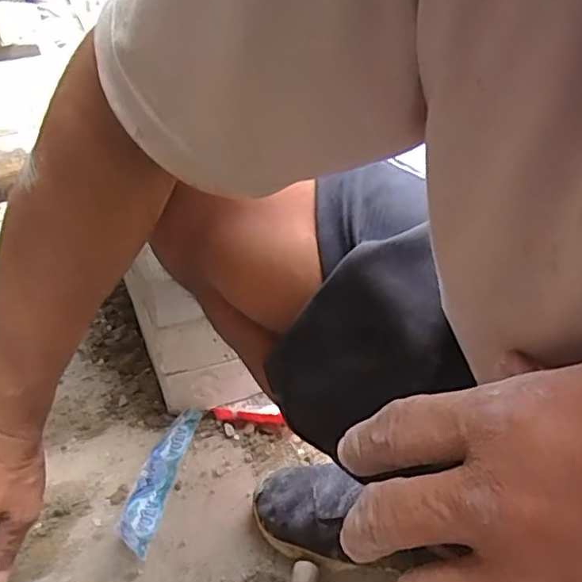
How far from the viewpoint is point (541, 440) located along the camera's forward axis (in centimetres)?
15.9

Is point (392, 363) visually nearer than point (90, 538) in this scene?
Yes

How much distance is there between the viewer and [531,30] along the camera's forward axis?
17.4 cm

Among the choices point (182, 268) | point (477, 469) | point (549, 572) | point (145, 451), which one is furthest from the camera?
point (145, 451)

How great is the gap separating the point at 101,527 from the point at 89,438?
124 mm

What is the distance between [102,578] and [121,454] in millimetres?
150

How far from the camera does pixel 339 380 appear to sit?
0.384 m

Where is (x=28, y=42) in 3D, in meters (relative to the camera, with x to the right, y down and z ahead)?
(-0.760, -0.719, 1.662)

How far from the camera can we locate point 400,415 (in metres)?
0.204

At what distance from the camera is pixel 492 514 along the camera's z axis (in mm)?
164

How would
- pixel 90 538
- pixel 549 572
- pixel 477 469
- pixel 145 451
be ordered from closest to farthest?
pixel 549 572 < pixel 477 469 < pixel 90 538 < pixel 145 451

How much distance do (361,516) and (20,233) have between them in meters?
0.252

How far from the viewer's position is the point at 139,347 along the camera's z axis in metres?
0.823

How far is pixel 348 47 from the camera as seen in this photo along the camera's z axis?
8.84 inches

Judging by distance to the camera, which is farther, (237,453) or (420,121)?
(237,453)

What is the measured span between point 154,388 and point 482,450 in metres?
0.633

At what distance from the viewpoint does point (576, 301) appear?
200mm

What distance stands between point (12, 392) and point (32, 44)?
1602mm

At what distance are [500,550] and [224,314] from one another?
30.0 cm

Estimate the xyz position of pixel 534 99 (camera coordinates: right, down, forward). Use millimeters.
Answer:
(72, -57, 184)

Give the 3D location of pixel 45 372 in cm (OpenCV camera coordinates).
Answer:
(-16.8, 5.6, 39.2)

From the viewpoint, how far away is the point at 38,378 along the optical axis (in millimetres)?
391

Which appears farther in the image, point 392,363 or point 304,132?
point 392,363
